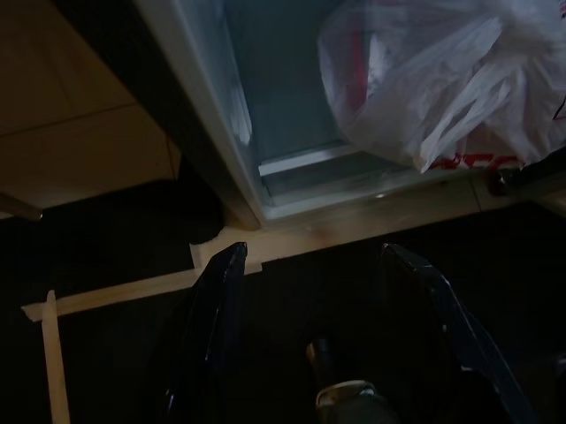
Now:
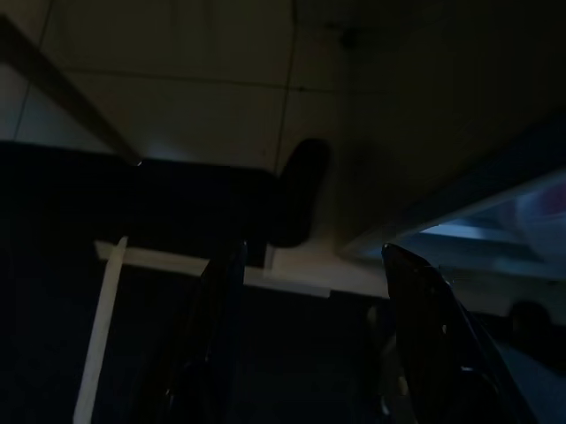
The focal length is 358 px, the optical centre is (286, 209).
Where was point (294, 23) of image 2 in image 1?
hidden
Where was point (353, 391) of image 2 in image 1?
[314, 345]
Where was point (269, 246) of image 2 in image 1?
[192, 247]
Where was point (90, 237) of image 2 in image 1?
[16, 304]
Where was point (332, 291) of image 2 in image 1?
[263, 264]
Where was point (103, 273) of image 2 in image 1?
[41, 333]
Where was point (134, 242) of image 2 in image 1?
[62, 292]
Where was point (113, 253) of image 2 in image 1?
[45, 311]
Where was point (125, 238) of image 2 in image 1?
[52, 292]
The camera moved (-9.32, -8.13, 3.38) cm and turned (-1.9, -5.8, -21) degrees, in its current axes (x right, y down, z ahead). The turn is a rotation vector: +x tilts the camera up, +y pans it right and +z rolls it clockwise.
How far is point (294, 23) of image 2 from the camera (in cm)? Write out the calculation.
Match in image 1: hidden, so can't triangulate
Depth by eye ≈ 75.9 cm
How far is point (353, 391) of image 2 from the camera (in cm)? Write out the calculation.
Match in image 1: (314, 345)
Lens distortion: small
Without the rotation = (314, 345) rotated by (1.9, 5.8, 21) degrees = (301, 340)
Parallax in x = 301 - 353 = -52 px
Pixels from centre = 301 - 286 = 15 px
Depth = (focal length × move right - pixels from centre × move ahead) / parallax = (358 × (-9.32) - 15 × 3.38) / (-52) = (-3336.56 - 50.7) / (-52) = -3387.26 / (-52) = 65.1 cm
